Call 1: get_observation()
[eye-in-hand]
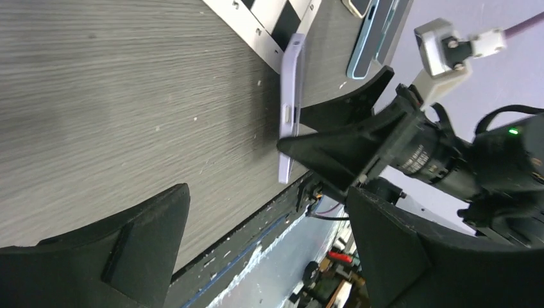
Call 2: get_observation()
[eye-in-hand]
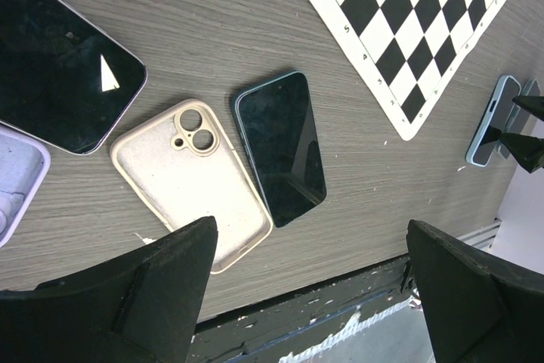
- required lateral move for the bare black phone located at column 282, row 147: left
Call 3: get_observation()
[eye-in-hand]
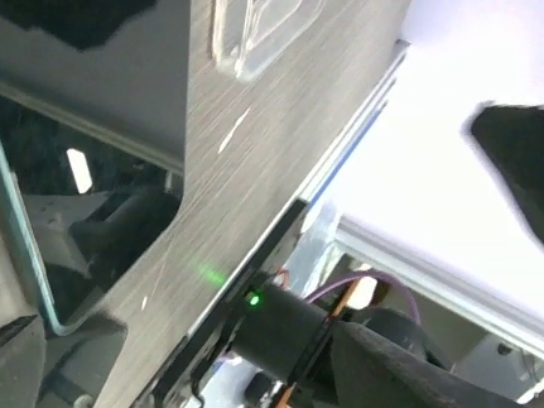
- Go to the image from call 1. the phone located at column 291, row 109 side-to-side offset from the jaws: right by 21mm
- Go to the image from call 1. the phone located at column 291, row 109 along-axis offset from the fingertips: 117mm
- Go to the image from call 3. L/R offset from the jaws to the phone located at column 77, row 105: left by 26mm
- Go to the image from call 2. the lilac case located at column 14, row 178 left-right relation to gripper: left
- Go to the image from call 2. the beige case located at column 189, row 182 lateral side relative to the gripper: left
